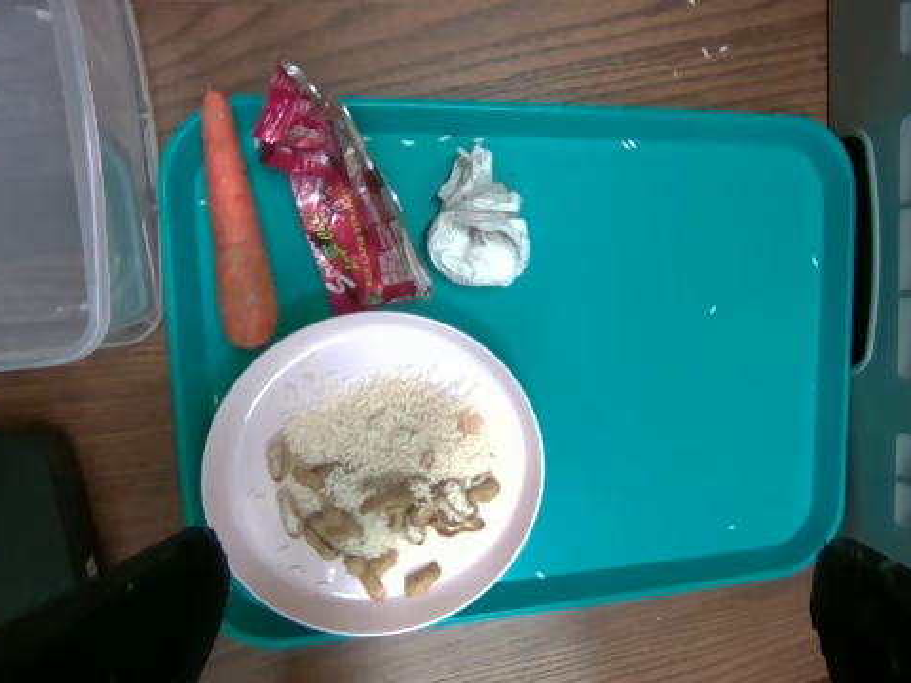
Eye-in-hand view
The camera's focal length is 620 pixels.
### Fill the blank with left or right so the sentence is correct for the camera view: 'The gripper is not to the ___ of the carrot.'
left

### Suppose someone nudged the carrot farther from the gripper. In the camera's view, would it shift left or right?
left

